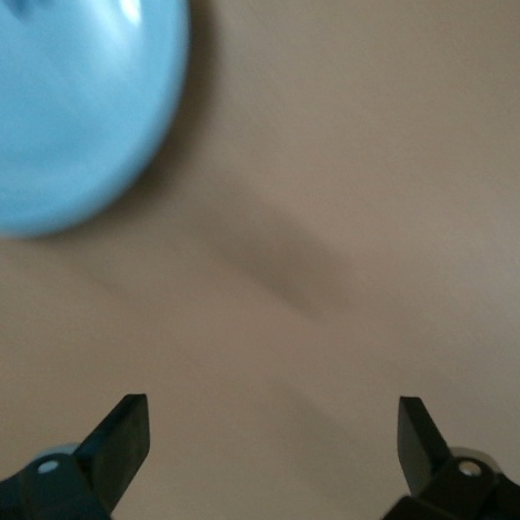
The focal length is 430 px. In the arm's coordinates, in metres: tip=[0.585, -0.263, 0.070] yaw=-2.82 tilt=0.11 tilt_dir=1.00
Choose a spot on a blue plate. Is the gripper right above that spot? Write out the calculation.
Blue plate: pixel (63, 76)
Where the gripper would land: (293, 348)
Gap right in the image ≈ -0.113 m
Gap up in the image ≈ 0.146 m
Image right, in the arm's axes = (cos(yaw), sin(yaw)) = (cos(-2.82), sin(-2.82)) = (-0.949, -0.316)
Image up, in the arm's axes = (-sin(yaw), cos(yaw)) = (0.316, -0.949)
Move = gap right · image right + gap up · image up = -0.113 · (-0.949, -0.316) + 0.146 · (0.316, -0.949) = (0.153, -0.103) m
Target = tip + move = (0.585, -0.263) + (0.153, -0.103) = (0.738, -0.366) m
Distance to move = √(0.153² + (-0.103)²) = 0.184 m
Lined up (within 0.02 m)? 0.184 ≥ 0.02, so no
